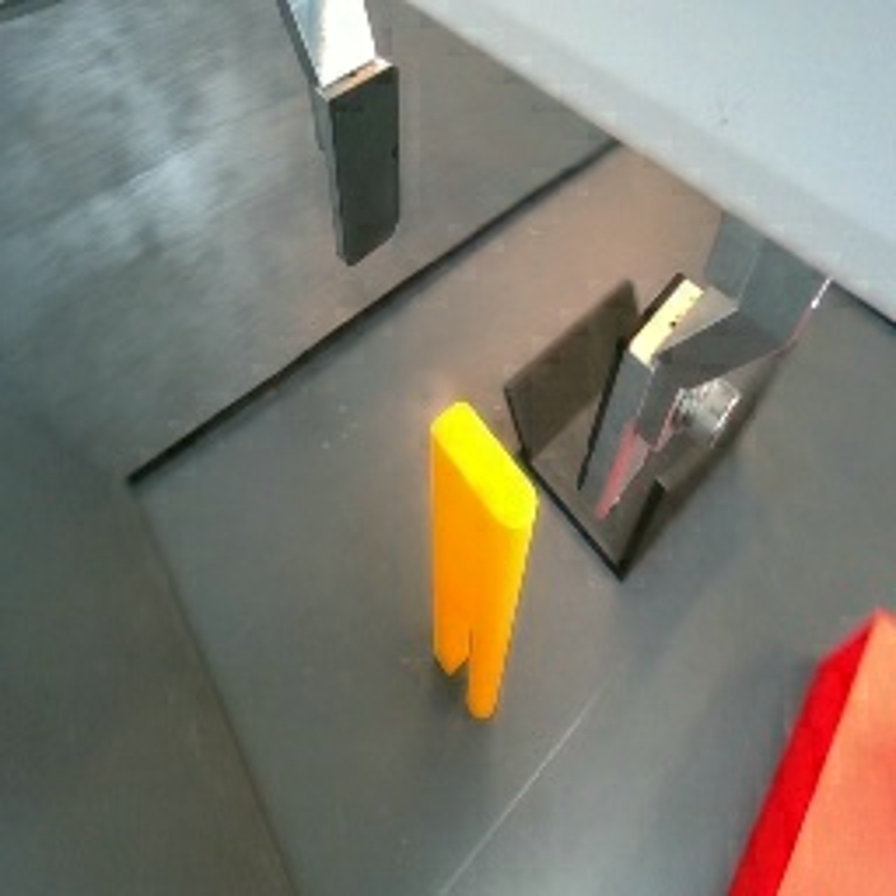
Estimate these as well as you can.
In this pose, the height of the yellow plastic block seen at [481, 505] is six inches.
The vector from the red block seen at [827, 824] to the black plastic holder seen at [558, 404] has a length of eight inches.
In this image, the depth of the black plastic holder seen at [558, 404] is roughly fourteen inches.
